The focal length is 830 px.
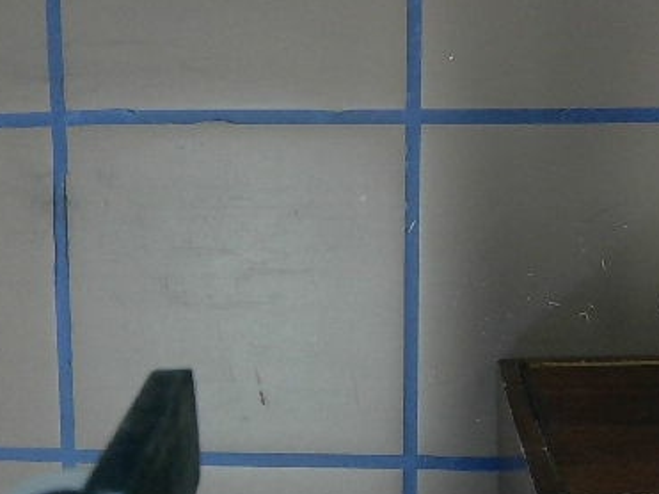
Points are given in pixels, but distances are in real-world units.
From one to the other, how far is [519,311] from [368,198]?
12.6 centimetres

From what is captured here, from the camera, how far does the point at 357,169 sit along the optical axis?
548 mm

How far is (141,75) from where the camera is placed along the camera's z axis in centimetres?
55.4

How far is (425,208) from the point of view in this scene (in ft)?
1.796

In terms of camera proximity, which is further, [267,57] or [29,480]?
[29,480]

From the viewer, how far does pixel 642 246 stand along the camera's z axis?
535 millimetres

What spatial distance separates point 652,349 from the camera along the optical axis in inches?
21.48

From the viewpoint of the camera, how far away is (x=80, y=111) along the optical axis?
0.562 metres

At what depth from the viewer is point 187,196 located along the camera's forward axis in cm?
56.4

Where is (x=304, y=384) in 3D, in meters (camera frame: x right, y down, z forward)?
(-0.016, 0.093, 0.578)

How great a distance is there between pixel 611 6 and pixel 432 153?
14.9cm

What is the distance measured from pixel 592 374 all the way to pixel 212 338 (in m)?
0.252

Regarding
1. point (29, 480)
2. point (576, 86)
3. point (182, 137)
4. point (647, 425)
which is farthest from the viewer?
point (29, 480)

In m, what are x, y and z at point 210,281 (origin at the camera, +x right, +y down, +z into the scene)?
(-0.080, 0.023, 0.573)

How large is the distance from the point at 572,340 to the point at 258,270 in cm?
21.5

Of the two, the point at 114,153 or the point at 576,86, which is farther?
the point at 114,153

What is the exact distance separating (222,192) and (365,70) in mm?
125

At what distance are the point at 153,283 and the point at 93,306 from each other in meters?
0.045

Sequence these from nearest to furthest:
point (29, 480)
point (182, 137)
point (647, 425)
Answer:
point (647, 425) → point (182, 137) → point (29, 480)

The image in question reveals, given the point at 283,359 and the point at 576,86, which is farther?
the point at 283,359

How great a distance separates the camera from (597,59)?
1.700ft

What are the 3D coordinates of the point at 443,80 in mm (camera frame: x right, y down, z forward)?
(74, -108, 532)

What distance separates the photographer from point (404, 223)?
1.806ft
